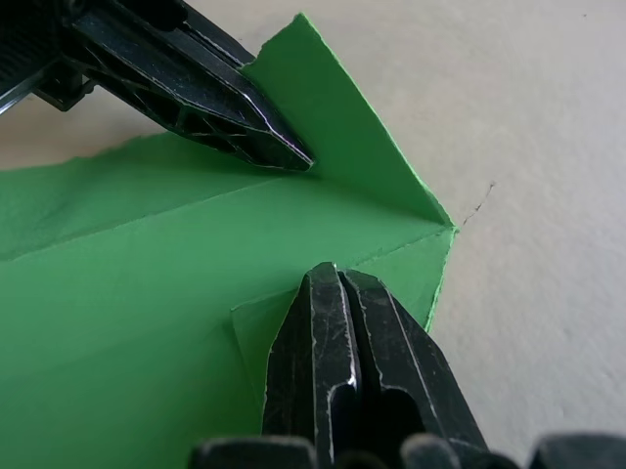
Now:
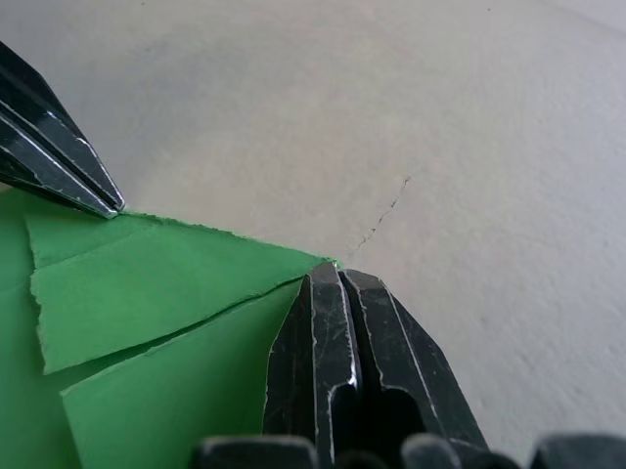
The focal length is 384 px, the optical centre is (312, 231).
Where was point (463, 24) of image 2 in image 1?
[553, 33]
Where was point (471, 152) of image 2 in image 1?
[558, 162]
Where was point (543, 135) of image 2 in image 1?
out of view
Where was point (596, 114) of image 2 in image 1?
out of view
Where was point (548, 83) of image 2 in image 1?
out of view
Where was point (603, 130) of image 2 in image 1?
out of view
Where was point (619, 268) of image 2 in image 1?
out of view
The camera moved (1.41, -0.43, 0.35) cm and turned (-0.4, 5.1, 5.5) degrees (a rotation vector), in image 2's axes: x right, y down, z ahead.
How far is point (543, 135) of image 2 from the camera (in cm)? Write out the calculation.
Match in image 1: out of view, so can't triangulate
Depth by eye: about 13.2 cm
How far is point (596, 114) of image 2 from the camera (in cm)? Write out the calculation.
Match in image 1: out of view, so can't triangulate
Depth by eye: about 13.7 cm
